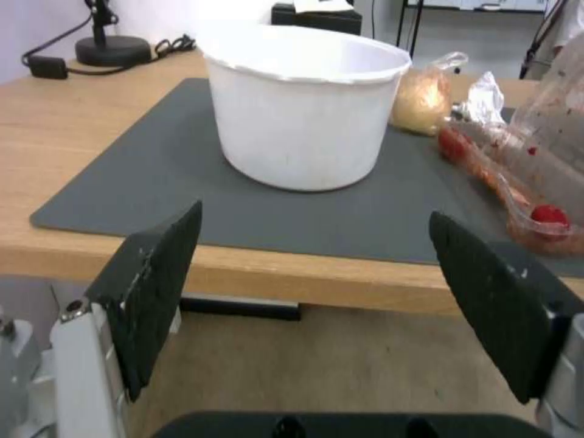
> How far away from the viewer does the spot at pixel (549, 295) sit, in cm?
7.7 cm
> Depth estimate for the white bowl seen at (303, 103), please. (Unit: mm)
259 mm
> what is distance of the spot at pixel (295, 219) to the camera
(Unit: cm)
27.9 cm
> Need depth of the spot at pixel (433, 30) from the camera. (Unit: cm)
277.9 cm
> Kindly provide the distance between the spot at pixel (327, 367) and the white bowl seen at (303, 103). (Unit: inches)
38.8 in
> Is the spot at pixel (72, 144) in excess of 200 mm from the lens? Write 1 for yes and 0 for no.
1
